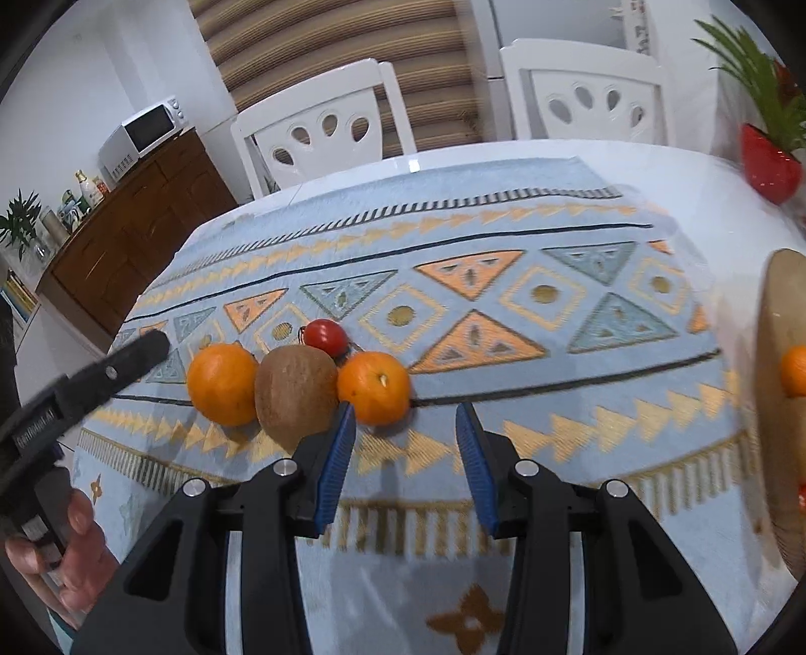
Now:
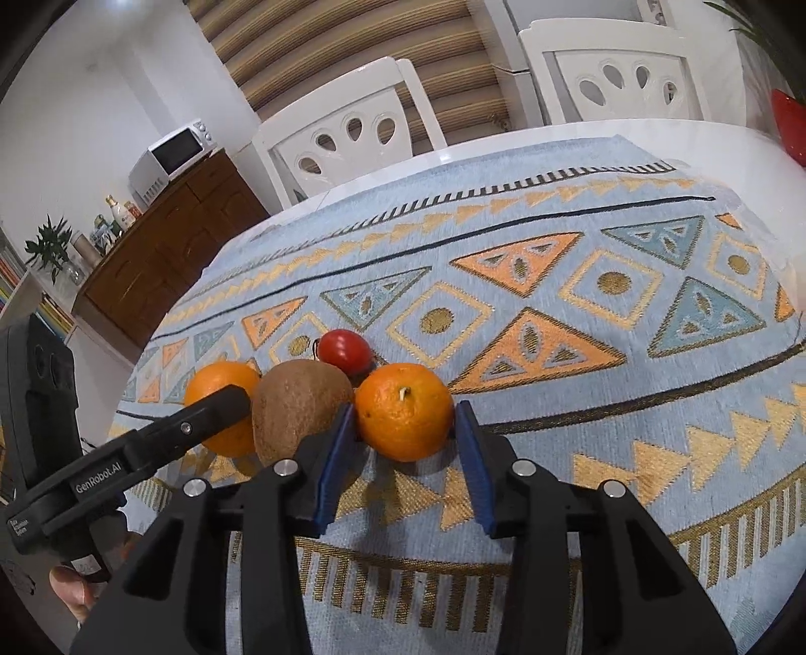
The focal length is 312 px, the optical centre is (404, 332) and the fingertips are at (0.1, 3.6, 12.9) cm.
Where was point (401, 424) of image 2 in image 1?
[378, 400]
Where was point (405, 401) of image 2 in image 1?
[386, 386]
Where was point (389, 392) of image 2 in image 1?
[369, 377]
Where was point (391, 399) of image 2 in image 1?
[371, 383]
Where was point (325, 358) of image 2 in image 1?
[310, 343]
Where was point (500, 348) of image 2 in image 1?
[450, 340]
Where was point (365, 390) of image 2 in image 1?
[350, 374]
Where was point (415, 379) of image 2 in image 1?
[386, 360]
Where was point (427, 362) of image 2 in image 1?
[392, 348]
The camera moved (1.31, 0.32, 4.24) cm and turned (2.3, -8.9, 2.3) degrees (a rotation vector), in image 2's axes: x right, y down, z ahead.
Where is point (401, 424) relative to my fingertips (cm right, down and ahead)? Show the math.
Match in image 1: (378, 400)
Lens distortion: small
Without the rotation = (378, 400) rotated by (-2.3, 8.9, -2.3) degrees = (430, 413)
Parallax in x = 430 - 401 = 29 px
Pixels from centre = 430 - 404 = 26 px
Depth = (focal length * move right - pixels from centre * move ahead) / parallax = (312 * 1.31 - 26 * 4.24) / 29 = (408.72 - 110.24) / 29 = 298.48 / 29 = 10.3 cm
Right of the camera = (x - centre x) * depth / focal length = (401 - 404) * 10.3 / 312 = -0.1 cm
Down from the camera = (y - centre y) * depth / focal length = (424 - 332) * 10.3 / 312 = 3.0 cm
Offset = (right, down, depth) - fingertips = (-0.1, 3.0, 10.3) - (0.1, 3.6, 12.9) = (-0.2, -0.6, -2.6) cm
Between the fingers? maybe
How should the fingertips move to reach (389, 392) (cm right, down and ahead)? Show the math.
Match in image 1: (369, 377)
Lens distortion: small
Without the rotation = (369, 377) rotated by (-2.3, 8.9, -2.3) degrees = (420, 390)
Parallax in x = 420 - 389 = 31 px
Pixels from centre = 420 - 404 = 16 px
Depth = (focal length * move right - pixels from centre * move ahead) / parallax = (312 * 1.31 - 16 * 4.24) / 31 = (408.72 - 67.84) / 31 = 340.88 / 31 = 11.0 cm
Right of the camera = (x - centre x) * depth / focal length = (389 - 404) * 11.0 / 312 = -0.5 cm
Down from the camera = (y - centre y) * depth / focal length = (392 - 332) * 11.0 / 312 = 2.1 cm
Offset = (right, down, depth) - fingertips = (-0.5, 2.1, 11.0) - (0.1, 3.6, 12.9) = (-0.6, -1.5, -1.9) cm
Between the fingers? no
